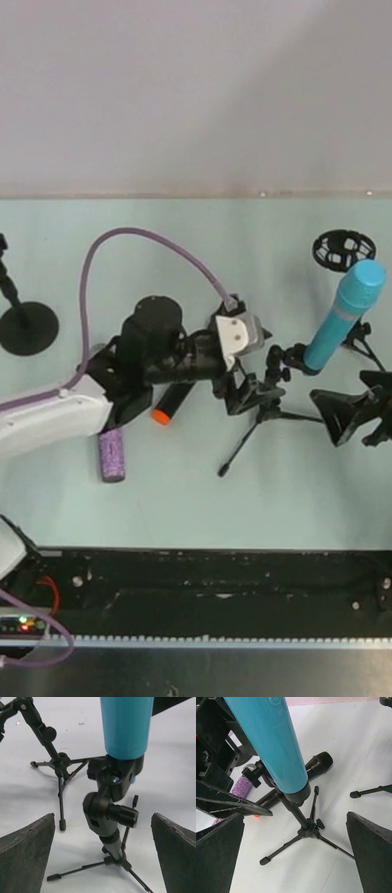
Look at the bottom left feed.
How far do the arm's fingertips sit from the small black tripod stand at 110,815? It measures 42 millimeters.
